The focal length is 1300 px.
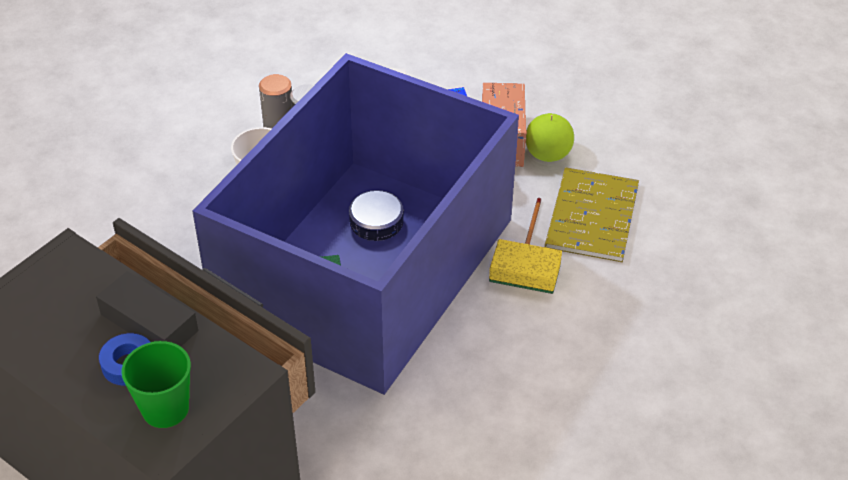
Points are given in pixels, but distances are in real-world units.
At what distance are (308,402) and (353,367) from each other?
0.080 metres

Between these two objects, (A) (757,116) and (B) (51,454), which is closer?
(B) (51,454)

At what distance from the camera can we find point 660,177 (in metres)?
2.142

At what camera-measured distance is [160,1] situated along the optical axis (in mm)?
2478

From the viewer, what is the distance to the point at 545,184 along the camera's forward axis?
213.0cm

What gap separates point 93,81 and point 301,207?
530mm

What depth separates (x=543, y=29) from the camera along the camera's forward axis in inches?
95.33

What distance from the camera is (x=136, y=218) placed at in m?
2.071

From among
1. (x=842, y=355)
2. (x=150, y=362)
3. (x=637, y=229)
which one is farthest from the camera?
(x=637, y=229)

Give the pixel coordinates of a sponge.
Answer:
(525, 266)

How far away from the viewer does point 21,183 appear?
6.978 feet

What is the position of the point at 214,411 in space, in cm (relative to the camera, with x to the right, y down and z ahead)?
(-23.8, 19.5, 147.4)

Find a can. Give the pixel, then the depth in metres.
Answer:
[376,216], 2.023 metres

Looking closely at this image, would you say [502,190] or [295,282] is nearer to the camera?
[295,282]

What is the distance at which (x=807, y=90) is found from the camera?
90.56 inches

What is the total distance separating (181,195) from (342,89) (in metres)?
0.324

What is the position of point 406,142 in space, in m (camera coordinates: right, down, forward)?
(-0.028, -0.155, 2.059)

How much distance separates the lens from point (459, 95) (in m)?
1.944

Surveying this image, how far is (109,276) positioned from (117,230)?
0.369 ft
